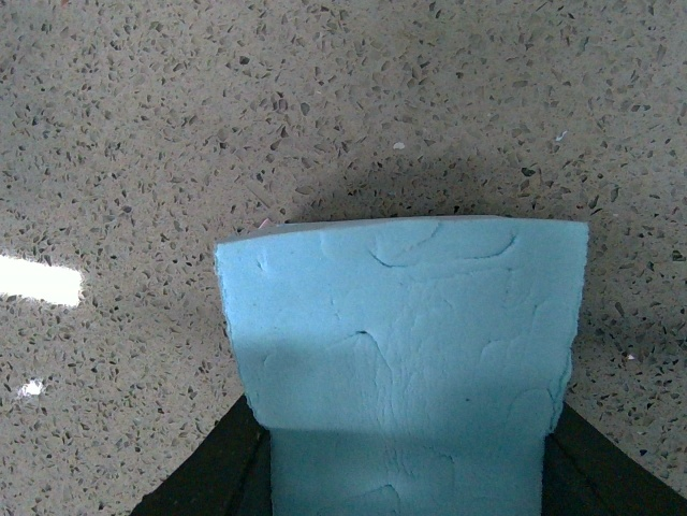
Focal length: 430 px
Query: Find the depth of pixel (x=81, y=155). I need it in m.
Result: 0.140 metres
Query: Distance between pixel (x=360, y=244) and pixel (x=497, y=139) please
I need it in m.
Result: 0.074 metres
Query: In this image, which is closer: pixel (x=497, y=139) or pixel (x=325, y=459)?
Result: pixel (x=325, y=459)
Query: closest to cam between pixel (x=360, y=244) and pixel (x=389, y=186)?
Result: pixel (x=360, y=244)
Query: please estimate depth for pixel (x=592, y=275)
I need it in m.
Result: 0.120 metres
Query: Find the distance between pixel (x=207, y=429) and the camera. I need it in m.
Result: 0.143 metres
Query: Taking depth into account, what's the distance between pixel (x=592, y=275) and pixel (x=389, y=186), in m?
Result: 0.063 metres
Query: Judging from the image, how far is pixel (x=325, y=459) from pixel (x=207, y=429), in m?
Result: 0.085 metres
